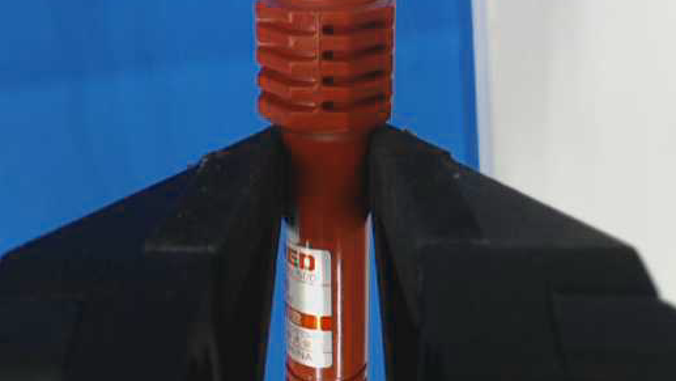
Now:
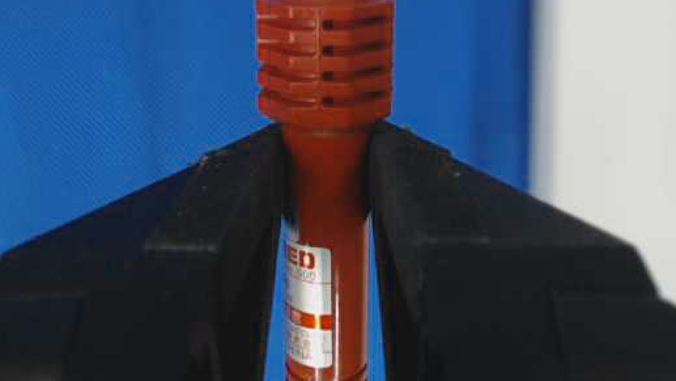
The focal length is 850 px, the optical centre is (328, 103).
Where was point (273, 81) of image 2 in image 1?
moved
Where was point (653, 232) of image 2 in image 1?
out of view
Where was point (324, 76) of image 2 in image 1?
moved
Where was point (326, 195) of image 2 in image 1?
moved
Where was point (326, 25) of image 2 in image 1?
moved
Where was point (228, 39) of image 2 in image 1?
out of view
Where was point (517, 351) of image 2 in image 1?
on the gripper
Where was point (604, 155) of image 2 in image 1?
out of view
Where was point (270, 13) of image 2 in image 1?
moved
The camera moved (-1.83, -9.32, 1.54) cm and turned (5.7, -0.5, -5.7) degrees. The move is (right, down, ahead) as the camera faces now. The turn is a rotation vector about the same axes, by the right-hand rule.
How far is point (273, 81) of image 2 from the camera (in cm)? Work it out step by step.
Match in image 1: it moved, so can't triangulate
Estimated depth: about 15.2 cm
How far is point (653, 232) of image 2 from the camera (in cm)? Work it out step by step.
Match in image 1: out of view, so can't triangulate
Estimated depth: about 27.8 cm
